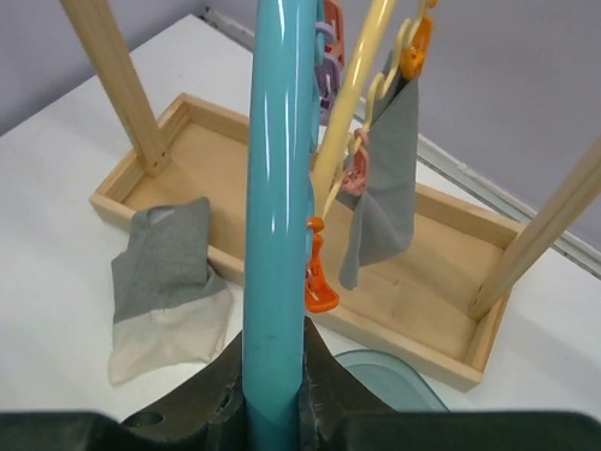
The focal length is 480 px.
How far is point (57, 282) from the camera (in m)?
0.661
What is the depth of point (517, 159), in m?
0.687
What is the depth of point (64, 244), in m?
0.690
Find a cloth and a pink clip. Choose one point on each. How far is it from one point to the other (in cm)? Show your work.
Cloth: at (172, 300), depth ≈ 60.9 cm
Pink clip: at (355, 182), depth ≈ 35.3 cm
Difference in the image plane ≈ 22.9 cm
Depth difference = 60.9 − 35.3 = 25.6 cm
Total distance = √(difference in the image plane² + depth difference²) = √(22.9² + 25.6²) = 34.3 cm
